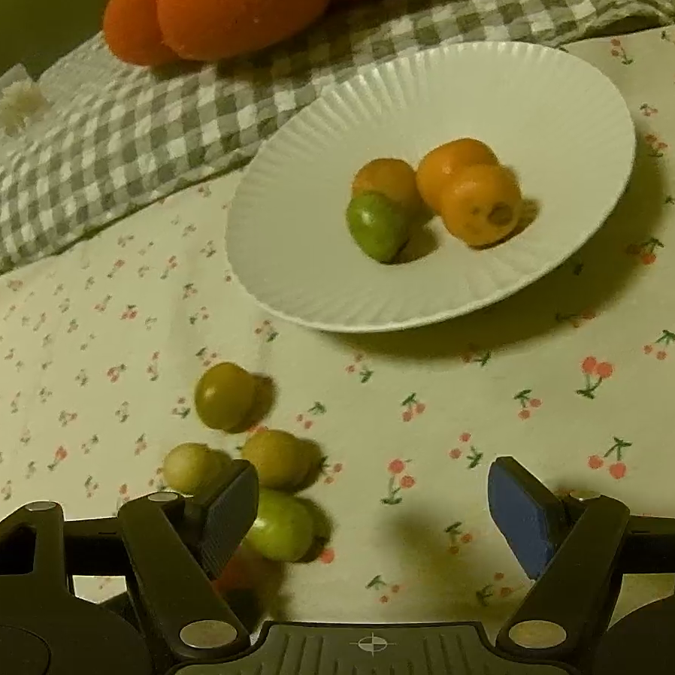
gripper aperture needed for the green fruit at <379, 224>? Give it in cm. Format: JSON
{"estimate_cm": 3.2}
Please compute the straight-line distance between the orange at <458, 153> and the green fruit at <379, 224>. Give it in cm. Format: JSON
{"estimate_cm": 5.0}
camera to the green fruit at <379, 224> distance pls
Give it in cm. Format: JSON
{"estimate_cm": 25.4}
